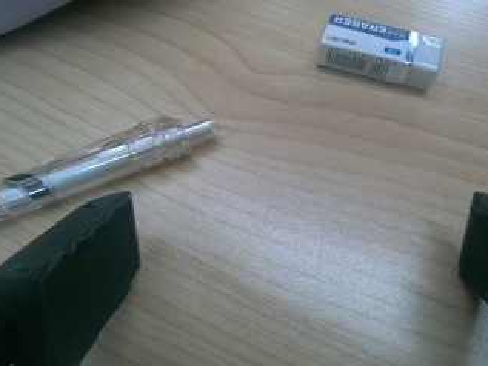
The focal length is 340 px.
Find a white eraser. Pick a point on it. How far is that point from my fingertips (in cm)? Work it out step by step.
Where the fingertips would meet: pixel (295, 203), depth ≈ 11.2 cm
White eraser: pixel (390, 54), depth ≈ 12.0 cm
Forward = object depth − fingertip depth = 12.0 − 11.2 = 0.8 cm
Right of the fingertips ≈ 3.5 cm
Down from the fingertips ≈ -5.3 cm
Straight-line distance = √(forward² + right² + down²) = √(0.8² + 3.5² + (-5.3)²) = 6.4 cm
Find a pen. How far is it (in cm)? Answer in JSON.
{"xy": [157, 142], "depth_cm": 10.5}
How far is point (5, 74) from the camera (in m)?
0.13
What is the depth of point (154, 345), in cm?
8.9
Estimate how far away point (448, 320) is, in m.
0.09
